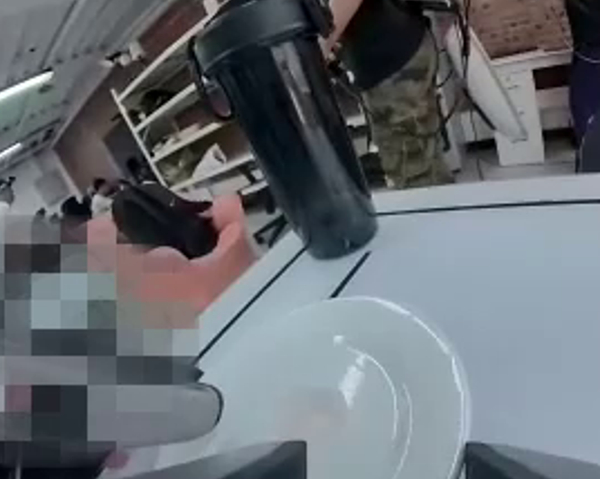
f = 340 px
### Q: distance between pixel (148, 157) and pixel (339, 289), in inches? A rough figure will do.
179 in or so.

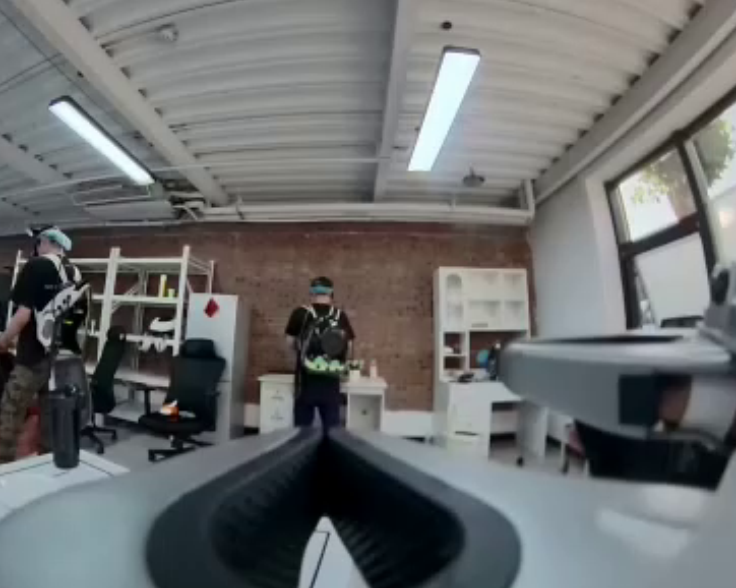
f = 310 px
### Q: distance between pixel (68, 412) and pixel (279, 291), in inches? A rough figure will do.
115 in or so.

